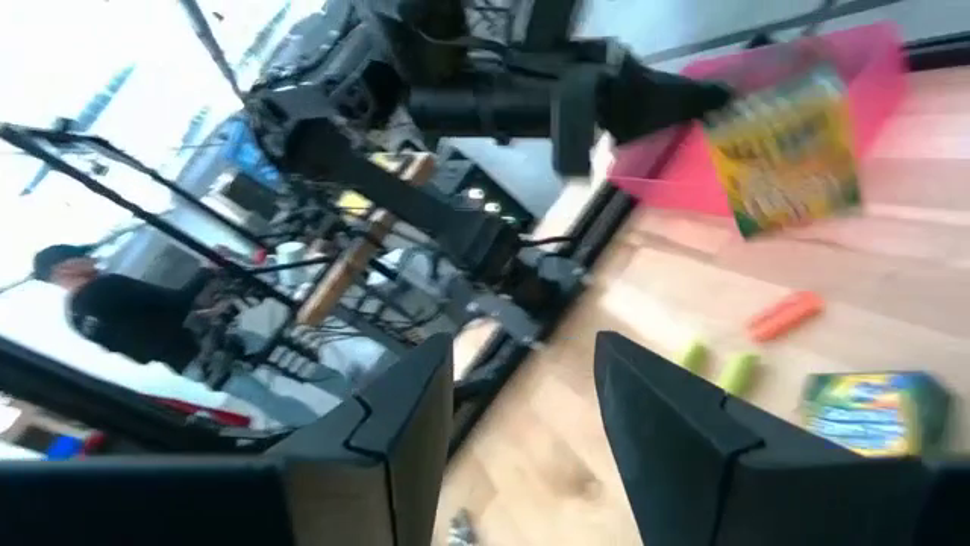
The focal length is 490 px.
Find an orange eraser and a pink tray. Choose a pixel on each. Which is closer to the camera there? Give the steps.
Orange eraser: at (799, 305), depth ≈ 39.4 cm
Pink tray: at (864, 50), depth ≈ 44.4 cm
Compare the depths: 39.4 < 44.4
Answer: orange eraser
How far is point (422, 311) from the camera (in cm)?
278.0
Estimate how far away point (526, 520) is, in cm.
49.2
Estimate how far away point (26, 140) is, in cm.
149.4
